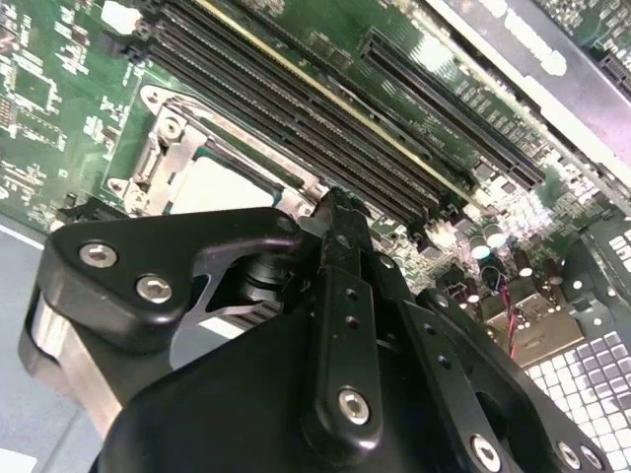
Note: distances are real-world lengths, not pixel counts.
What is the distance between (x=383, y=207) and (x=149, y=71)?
0.113m

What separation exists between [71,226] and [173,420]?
0.042 m

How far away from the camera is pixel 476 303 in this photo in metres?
0.215

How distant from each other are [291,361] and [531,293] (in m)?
0.159

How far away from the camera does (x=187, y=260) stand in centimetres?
8.0

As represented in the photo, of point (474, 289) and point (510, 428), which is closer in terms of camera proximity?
point (510, 428)

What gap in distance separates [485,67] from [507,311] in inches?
5.40

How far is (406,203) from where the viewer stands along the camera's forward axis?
177 mm

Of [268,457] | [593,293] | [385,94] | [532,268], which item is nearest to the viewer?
[268,457]

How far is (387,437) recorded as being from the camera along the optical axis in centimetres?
6.7

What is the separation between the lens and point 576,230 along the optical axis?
0.589ft

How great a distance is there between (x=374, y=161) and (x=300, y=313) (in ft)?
0.325

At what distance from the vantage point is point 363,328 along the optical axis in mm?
82

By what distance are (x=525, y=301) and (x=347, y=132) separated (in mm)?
122

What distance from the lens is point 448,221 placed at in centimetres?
16.7

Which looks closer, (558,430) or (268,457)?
(268,457)

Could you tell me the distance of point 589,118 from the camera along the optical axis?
0.259ft

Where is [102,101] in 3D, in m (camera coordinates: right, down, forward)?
(-0.090, -0.057, 0.165)

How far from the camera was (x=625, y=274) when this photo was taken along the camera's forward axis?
15.6 centimetres

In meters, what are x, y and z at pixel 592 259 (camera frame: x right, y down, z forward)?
(0.128, 0.011, 0.178)

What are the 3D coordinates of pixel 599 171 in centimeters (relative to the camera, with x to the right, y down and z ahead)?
(6.3, -1.4, 8.6)

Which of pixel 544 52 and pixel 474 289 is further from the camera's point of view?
pixel 474 289

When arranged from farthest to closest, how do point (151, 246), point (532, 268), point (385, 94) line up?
point (532, 268)
point (385, 94)
point (151, 246)
